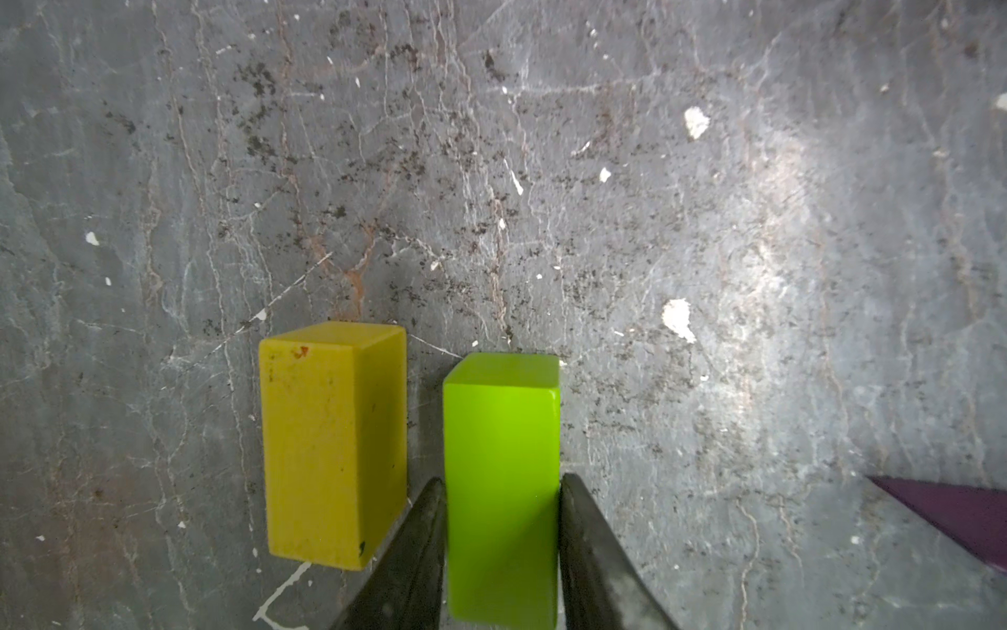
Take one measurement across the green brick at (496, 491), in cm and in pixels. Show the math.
Physical size ~ 2.7 cm
Opposite edges: (447, 491), (558, 491)
Size in the image = 558 - 447 = 111 px
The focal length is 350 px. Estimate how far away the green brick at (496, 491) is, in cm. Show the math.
Depth = focal length * physical size / size in the image = 350 * 2.7 / 111 = 8.5 cm
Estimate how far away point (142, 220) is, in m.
0.129
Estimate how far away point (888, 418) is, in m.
0.096
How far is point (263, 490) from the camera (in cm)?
13.3
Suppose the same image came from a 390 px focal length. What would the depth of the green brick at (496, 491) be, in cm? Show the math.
Depth = focal length * physical size / size in the image = 390 * 2.7 / 111 = 9.5 cm
